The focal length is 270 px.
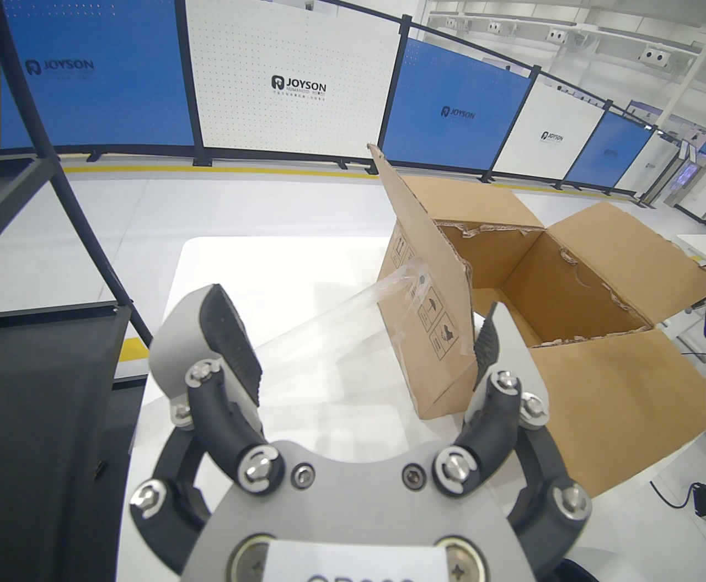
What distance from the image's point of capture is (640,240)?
1.283 ft

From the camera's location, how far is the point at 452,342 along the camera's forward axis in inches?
10.58

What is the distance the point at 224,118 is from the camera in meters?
1.892

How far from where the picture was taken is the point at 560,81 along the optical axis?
90.07 inches

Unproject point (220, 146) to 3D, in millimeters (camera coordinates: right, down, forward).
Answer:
(-1081, -1153, 2020)

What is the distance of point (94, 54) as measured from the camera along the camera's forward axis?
1.391m

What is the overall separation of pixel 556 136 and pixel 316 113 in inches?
102.66

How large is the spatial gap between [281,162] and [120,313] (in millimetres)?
2071

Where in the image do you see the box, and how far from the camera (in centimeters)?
[430,351], 31.1 centimeters

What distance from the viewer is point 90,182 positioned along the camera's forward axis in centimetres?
164.2

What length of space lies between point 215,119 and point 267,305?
7.039 ft

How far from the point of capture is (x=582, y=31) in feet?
9.609

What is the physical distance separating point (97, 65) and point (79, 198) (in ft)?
2.730

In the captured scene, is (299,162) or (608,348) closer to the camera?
(608,348)

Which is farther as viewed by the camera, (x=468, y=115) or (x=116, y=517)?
(x=468, y=115)

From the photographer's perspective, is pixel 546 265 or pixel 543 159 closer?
pixel 546 265

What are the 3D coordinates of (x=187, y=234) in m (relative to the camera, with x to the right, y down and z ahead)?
(-0.961, -0.329, 1.461)

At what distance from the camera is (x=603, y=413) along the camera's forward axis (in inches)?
8.57
